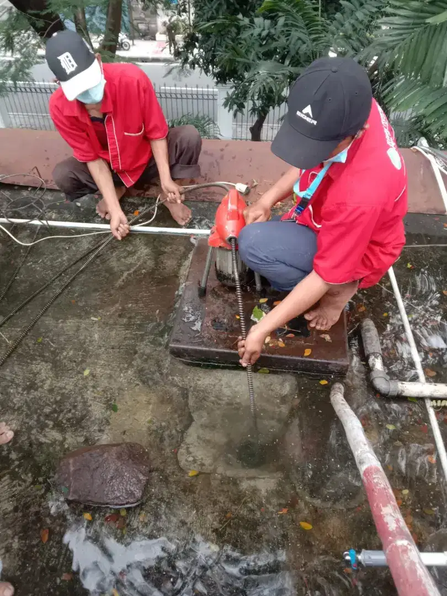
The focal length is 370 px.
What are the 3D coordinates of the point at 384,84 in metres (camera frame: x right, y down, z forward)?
(1.68, -2.23, 3.85)

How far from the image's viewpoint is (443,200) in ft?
9.66

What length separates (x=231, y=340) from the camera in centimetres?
213

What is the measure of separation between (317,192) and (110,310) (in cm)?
152

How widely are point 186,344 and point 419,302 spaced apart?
1.61m

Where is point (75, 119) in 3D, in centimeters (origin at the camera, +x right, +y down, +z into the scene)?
(-96, -116, 239)

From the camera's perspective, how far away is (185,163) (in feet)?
9.70

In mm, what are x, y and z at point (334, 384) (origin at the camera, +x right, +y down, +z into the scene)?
(608, 477, 2029)

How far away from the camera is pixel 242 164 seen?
3.30 metres

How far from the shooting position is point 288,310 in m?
1.60

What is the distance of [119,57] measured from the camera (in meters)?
5.40

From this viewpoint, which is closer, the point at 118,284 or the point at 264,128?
the point at 118,284

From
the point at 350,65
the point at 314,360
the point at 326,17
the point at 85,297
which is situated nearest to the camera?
the point at 350,65

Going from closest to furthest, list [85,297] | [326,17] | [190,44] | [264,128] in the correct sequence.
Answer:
[85,297], [326,17], [190,44], [264,128]

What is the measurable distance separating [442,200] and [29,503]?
3610mm

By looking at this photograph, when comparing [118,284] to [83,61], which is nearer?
[83,61]

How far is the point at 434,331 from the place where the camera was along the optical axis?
2334 mm

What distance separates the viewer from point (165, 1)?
5047mm

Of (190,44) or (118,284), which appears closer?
(118,284)

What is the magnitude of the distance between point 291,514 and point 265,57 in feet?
14.3

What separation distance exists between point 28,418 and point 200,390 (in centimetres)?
92

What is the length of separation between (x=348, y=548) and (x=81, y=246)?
2.60 metres

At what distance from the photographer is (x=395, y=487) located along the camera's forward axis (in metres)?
1.71
